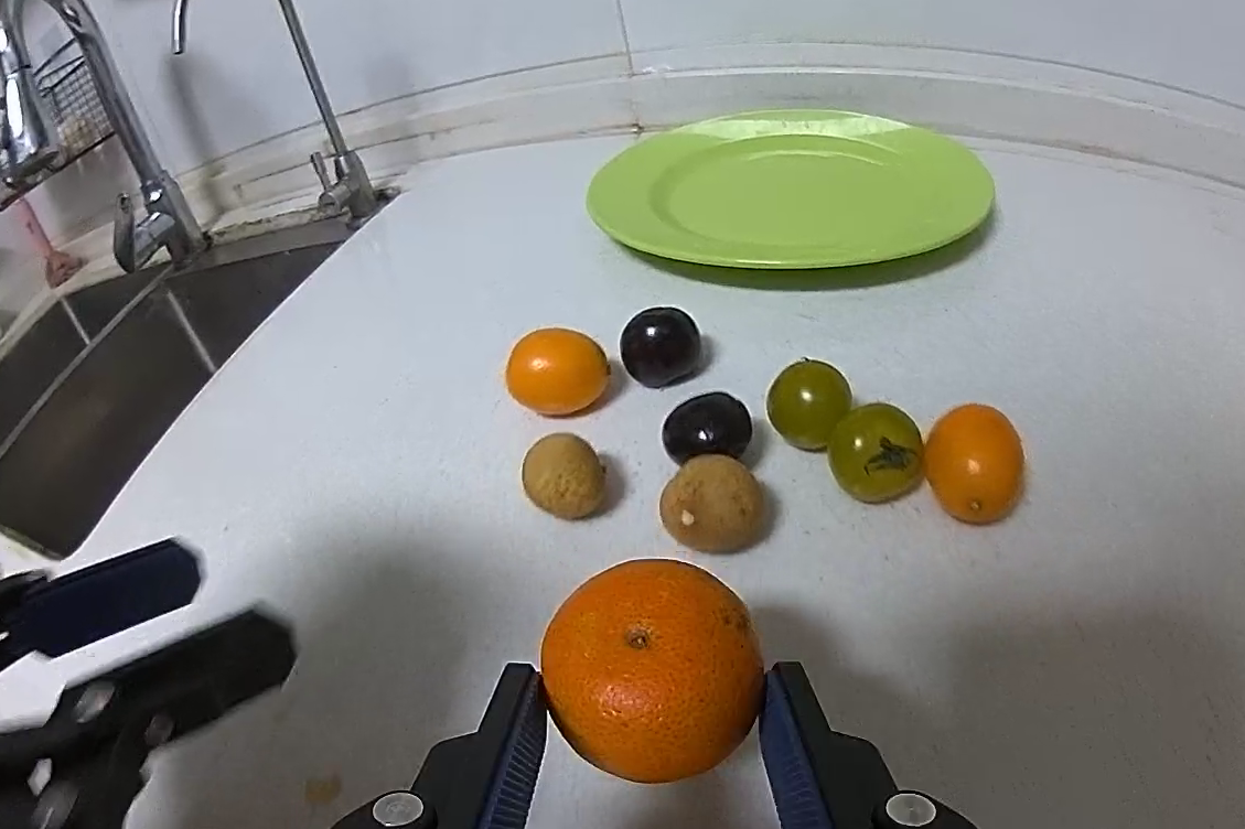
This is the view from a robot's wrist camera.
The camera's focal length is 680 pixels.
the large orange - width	37 mm
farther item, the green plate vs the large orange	the green plate
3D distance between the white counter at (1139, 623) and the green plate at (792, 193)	280 mm
